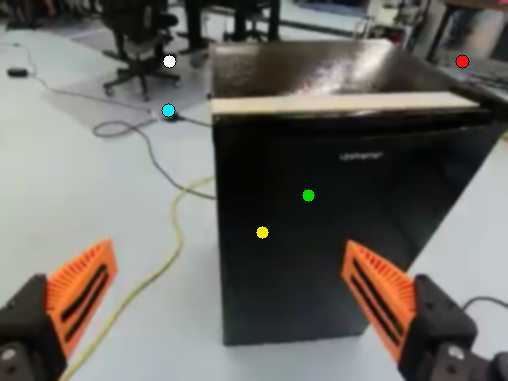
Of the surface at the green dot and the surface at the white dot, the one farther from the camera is the surface at the white dot.
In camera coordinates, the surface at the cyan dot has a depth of 211 centimeters.
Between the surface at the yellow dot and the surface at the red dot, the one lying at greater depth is the surface at the red dot.
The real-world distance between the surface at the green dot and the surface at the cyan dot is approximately 186 centimeters.
